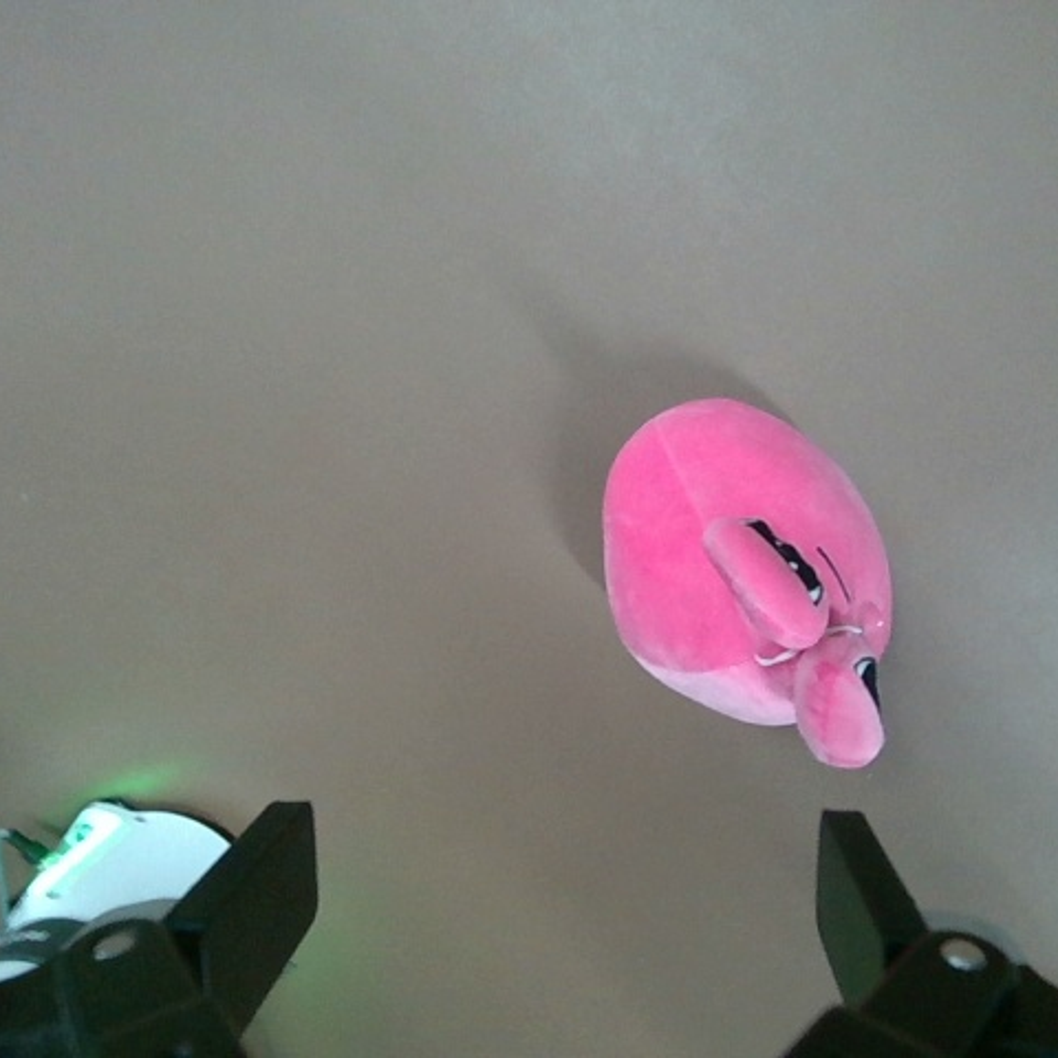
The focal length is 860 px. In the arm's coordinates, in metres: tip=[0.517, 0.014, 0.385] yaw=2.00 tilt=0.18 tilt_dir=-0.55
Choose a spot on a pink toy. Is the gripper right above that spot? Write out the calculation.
Pink toy: pixel (743, 549)
Spot straight below the gripper: (674, 577)
Gap right in the image ≈ 0.032 m
Gap up in the image ≈ 0.023 m
Image right, in the arm's axes = (cos(yaw), sin(yaw)) = (cos(2.00), sin(2.00)) = (-0.416, 0.909)
Image up, in the arm's axes = (-sin(yaw), cos(yaw)) = (-0.909, -0.416)
Move = gap right × image right + gap up × image up = 0.032 × (-0.416, 0.909) + 0.023 × (-0.909, -0.416) = (-0.034, 0.020) m
Target = tip + move = (0.517, 0.014) + (-0.034, 0.020) = (0.483, 0.034) m
Length of the move = √((-0.034)² + 0.020²) = 0.039 m
Lined up (within 0.02 m)? 0.039 ≥ 0.02, so no
